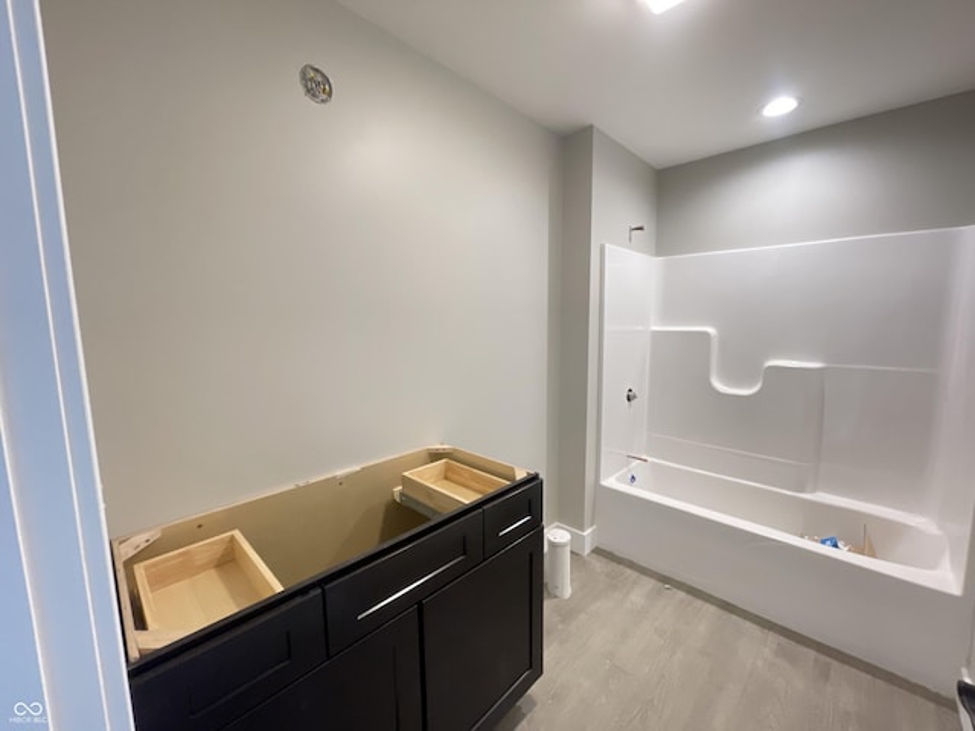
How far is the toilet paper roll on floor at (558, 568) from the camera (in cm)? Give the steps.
Opposite edges: (557, 527), (558, 598)
Physical size: about 37.8 cm
Apparent size = sqrt((558 - 557)^2 + (598 - 527)^2) = 71 px
Focal length: about 410 px
Depth = focal length * physical size / apparent size = 410 * 37.8 / 71 = 218.3 cm
